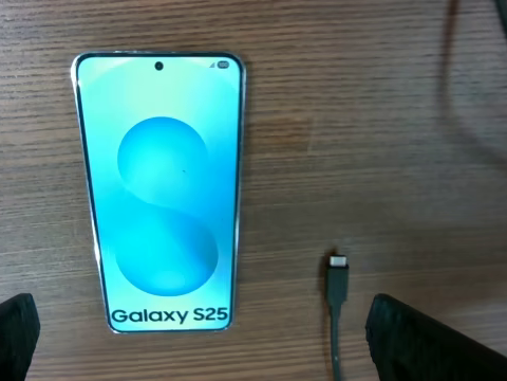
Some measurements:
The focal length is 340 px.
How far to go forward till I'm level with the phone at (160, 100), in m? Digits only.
0.075
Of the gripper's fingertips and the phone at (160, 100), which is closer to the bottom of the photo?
the gripper's fingertips
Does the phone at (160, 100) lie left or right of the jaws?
left
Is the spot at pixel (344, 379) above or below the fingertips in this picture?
below
